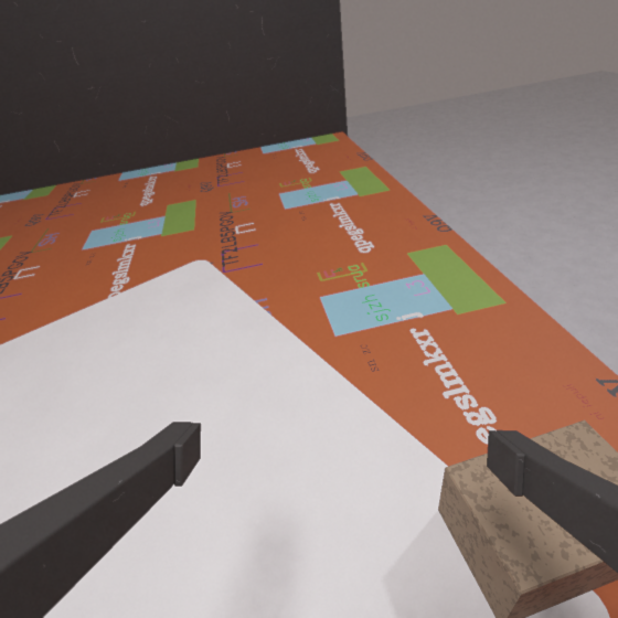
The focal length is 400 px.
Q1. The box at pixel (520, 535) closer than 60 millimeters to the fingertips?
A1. nope

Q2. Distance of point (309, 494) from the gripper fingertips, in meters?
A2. 0.149

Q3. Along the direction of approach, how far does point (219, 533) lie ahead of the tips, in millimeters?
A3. 109

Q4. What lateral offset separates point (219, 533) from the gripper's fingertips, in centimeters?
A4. left by 6.8

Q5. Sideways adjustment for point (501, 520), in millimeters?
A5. right by 78

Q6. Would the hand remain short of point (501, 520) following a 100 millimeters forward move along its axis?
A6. nope

